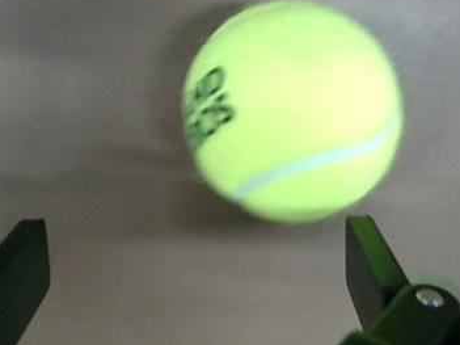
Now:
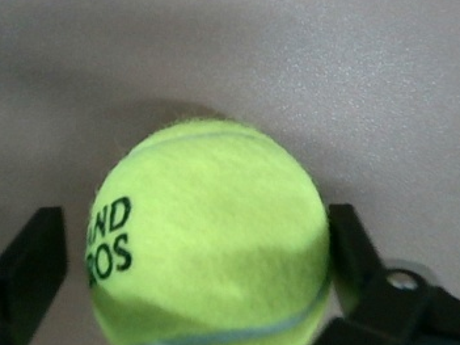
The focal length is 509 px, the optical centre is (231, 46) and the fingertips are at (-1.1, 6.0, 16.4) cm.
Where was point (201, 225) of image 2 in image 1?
[287, 73]
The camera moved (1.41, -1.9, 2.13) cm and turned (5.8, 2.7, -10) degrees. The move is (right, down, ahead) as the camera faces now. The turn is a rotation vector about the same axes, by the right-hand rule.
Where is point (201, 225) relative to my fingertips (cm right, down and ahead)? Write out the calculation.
In image 1: (287, 73)
Lens distortion: small
With the camera's turn undone = (287, 73) rotated by (-5.8, -2.7, 10) degrees = (253, 132)
Parallax in y = 132 - 225 = -93 px
Pixels from centre = 132 - 46 = 86 px
Depth = (focal length · move down - pixels from centre · move ahead) / parallax = (509 · (-1.9) - 86 · 2.13) / (-93) = (-967.1 - 183.18) / (-93) = -1150.28 / (-93) = 12.4 cm
Right of the camera = (x - centre x) · depth / focal length = (201 - 231) · 12.4 / 509 = -0.7 cm
Down from the camera = (y - centre y) · depth / focal length = (225 - 46) · 12.4 / 509 = 4.4 cm
From the fingertips = (right, down, depth) - fingertips = (-0.7, 4.4, 12.4) - (-1.1, 6.0, 16.4) = (0.4, -1.6, -4.0) cm
Is that point where the fingertips would close? no
